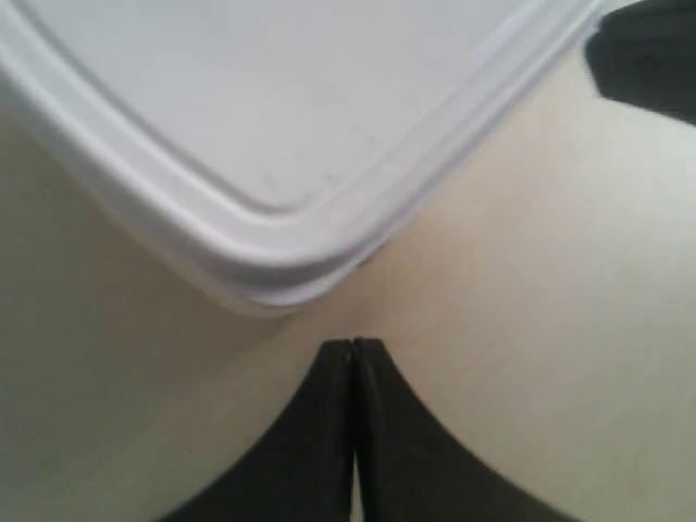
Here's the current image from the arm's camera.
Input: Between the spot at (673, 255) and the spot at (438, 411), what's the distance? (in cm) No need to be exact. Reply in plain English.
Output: 11 centimetres
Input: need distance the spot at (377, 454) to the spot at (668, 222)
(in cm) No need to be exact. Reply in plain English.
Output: I'd say 18 centimetres.
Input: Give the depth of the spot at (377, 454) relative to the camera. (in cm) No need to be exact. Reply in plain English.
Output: Around 7 centimetres.
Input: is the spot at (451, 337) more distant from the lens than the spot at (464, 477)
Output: yes
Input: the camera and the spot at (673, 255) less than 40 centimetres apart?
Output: yes
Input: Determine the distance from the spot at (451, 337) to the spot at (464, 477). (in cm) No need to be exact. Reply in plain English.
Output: I'd say 11 centimetres.
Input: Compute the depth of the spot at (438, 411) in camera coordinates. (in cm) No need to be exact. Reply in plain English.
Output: 16 centimetres, roughly.
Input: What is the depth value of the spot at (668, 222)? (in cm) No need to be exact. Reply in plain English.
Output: It's 20 centimetres away.
